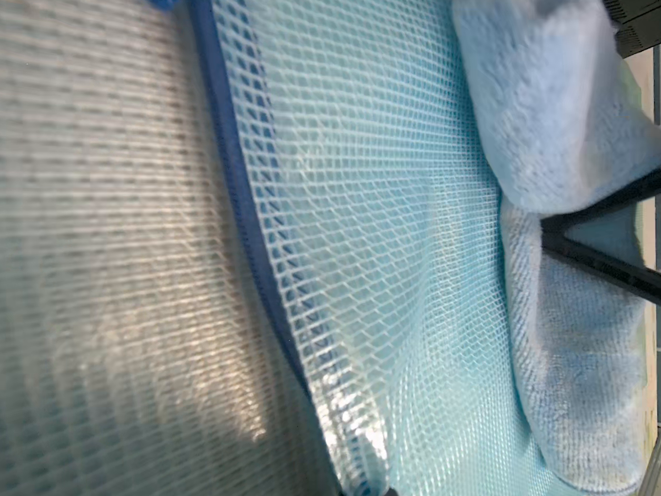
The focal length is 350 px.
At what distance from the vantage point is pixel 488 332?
136 mm

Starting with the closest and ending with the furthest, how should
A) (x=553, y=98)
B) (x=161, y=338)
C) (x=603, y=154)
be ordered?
(x=161, y=338) < (x=553, y=98) < (x=603, y=154)

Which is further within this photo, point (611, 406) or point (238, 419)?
point (611, 406)

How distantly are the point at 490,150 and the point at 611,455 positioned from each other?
137 millimetres

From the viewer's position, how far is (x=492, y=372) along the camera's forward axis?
136 millimetres

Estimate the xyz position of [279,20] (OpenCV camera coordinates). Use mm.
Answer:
(-10, -45, 82)

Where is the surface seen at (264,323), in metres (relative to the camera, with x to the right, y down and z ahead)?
(-0.015, 0.017, 0.081)

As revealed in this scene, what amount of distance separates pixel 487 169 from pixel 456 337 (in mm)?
64

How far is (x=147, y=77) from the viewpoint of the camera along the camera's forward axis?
0.070 m

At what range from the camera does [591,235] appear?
0.465 ft

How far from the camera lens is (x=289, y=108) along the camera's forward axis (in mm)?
81

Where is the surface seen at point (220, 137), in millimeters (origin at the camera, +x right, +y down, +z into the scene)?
(-21, -20, 75)

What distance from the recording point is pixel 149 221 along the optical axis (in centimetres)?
6.8

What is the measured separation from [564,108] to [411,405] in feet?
0.333

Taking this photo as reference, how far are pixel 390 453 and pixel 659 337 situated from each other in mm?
716

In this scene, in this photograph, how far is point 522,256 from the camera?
143 millimetres

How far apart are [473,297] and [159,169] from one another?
0.358ft

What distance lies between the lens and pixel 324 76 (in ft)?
0.287

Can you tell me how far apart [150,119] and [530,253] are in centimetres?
14.0

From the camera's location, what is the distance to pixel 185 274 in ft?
0.234

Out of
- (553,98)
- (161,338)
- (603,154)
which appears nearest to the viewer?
(161,338)

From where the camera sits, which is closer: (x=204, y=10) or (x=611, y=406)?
(x=204, y=10)

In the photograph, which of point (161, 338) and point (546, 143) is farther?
point (546, 143)
